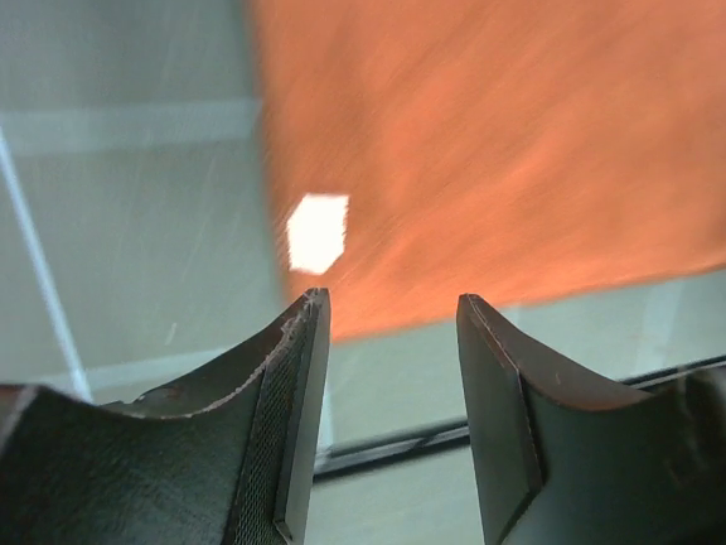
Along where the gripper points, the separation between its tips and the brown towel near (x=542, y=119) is 0.12 m.
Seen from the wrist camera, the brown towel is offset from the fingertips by 0.07 m to the right.
